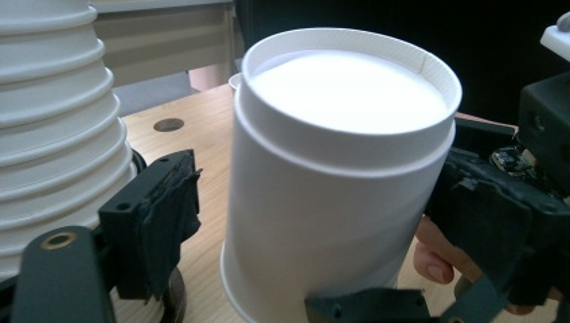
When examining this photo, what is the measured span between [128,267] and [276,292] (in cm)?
5.2

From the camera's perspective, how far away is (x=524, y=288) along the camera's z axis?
6.9cm

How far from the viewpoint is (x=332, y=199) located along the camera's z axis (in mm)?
75

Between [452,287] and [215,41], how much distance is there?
1.91m

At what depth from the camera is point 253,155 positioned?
0.258 feet

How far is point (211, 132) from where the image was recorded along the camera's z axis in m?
0.47

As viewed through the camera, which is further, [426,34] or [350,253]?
[426,34]

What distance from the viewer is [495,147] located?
13.8 centimetres

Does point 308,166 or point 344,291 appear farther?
point 344,291

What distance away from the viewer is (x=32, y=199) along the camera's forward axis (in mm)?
115

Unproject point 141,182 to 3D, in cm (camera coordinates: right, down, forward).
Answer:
(-3.8, 0.6, 7.7)

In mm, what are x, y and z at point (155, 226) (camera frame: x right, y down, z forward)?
(-32, 16, 72)

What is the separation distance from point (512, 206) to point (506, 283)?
0.02 meters

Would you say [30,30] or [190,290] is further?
[190,290]

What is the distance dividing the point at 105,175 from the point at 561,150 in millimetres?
184

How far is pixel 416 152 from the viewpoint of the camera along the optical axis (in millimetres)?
73

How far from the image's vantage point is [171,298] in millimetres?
215

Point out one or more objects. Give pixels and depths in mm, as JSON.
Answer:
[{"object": "cup", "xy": [336, 176], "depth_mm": 71}]
